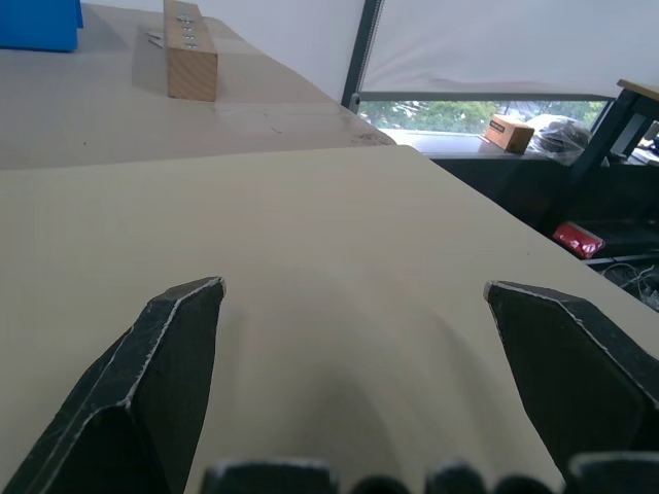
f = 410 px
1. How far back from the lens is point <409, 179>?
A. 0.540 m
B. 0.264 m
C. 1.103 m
B
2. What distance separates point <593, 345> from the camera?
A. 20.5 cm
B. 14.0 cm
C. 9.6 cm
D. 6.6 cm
D
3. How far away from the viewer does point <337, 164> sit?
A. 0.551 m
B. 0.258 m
B
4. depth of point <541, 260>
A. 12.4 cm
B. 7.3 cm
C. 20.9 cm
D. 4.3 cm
C
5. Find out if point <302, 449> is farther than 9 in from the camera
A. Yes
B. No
B
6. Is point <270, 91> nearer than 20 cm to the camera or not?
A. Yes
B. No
B
